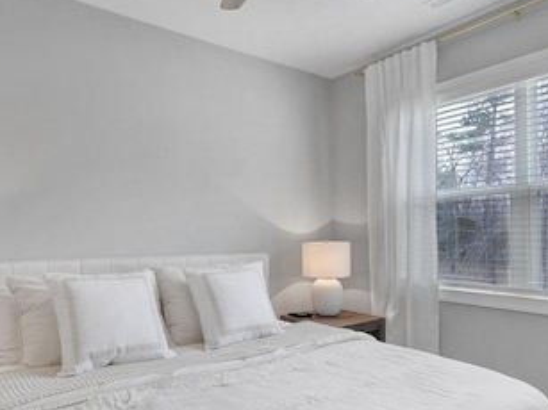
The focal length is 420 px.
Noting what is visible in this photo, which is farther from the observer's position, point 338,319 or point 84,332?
point 338,319

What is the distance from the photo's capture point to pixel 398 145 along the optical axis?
10.8 feet

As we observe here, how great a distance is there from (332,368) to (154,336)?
2.90 ft

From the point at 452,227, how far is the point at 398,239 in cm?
38

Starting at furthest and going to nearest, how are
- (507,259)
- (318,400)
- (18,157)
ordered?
(507,259)
(18,157)
(318,400)

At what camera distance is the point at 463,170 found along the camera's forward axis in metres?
3.13

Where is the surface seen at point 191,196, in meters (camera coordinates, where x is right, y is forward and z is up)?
(-0.61, 3.06, 0.04)

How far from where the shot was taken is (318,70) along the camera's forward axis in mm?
3880

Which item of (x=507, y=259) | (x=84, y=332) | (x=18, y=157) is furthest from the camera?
(x=507, y=259)

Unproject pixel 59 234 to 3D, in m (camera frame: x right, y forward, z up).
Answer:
(-1.30, 2.47, -0.19)

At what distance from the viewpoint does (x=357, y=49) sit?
136 inches

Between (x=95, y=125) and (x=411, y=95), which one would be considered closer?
(x=95, y=125)

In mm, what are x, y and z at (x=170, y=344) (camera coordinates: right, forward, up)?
(-604, 2326, -822)

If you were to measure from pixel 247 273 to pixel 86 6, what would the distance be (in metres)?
1.94

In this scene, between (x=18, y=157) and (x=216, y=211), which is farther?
(x=216, y=211)

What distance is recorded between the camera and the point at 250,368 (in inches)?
72.0

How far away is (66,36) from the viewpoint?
8.64 ft

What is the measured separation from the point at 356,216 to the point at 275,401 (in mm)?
2476

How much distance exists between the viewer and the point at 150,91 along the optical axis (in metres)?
2.94

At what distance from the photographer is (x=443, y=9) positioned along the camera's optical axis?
2.92 metres

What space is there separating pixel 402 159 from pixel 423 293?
101 cm

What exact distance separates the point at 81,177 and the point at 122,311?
1034 millimetres

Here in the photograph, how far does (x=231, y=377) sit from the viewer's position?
1713 millimetres
